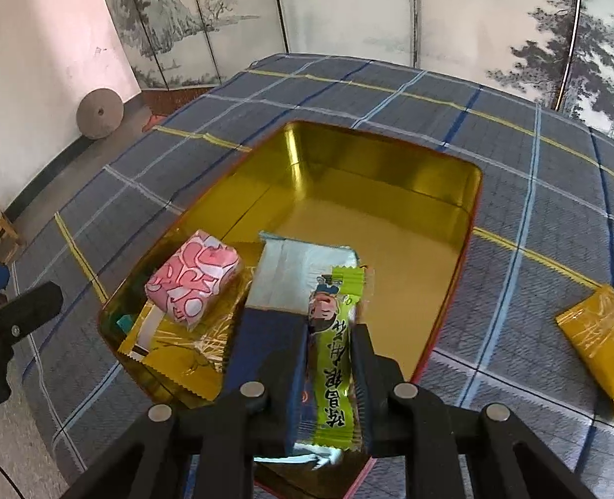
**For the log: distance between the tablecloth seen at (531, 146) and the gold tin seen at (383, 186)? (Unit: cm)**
About 21.2 cm.

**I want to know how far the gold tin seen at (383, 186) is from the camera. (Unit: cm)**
The camera is 25.4 cm from the gold tin seen at (383, 186).

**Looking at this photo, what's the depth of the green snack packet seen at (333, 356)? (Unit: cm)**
About 10.6 cm from the camera.

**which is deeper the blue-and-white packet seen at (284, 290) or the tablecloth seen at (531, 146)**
The farther one is the tablecloth.

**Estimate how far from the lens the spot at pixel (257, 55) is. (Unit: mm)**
Maybe 1098 mm.

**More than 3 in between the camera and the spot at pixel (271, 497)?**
yes

